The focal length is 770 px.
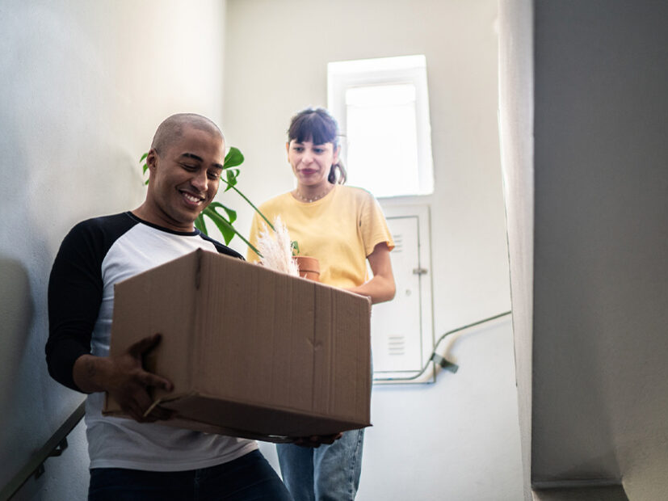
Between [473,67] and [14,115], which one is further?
[473,67]

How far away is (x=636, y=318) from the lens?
5.99ft

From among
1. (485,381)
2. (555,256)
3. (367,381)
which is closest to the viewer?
(367,381)

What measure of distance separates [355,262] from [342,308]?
3.16 feet

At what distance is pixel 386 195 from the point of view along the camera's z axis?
3.66m

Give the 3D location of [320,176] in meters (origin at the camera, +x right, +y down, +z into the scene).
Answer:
(-0.04, -0.23, 2.42)

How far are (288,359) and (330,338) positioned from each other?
109 mm

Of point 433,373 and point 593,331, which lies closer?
point 593,331

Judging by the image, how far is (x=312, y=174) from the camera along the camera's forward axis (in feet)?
7.90

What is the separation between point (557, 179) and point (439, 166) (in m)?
2.04

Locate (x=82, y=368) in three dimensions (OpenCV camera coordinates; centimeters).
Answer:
(-42, 20, 128)

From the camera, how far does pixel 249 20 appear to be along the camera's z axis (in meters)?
3.98

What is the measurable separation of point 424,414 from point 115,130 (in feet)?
5.87

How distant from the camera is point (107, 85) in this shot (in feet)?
7.68

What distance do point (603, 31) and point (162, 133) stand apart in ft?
3.05

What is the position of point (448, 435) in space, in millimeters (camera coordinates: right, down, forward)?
(491, 793, 3286)

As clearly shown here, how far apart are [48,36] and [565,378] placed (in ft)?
5.09

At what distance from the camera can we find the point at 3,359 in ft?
5.52

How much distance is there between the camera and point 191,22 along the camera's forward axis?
3349mm

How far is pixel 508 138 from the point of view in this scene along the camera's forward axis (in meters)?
1.93

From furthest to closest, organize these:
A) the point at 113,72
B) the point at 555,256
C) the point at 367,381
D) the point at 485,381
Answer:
the point at 485,381 > the point at 113,72 > the point at 555,256 > the point at 367,381

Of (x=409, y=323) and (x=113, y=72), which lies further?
(x=409, y=323)

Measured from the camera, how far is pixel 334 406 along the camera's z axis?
1.30 meters
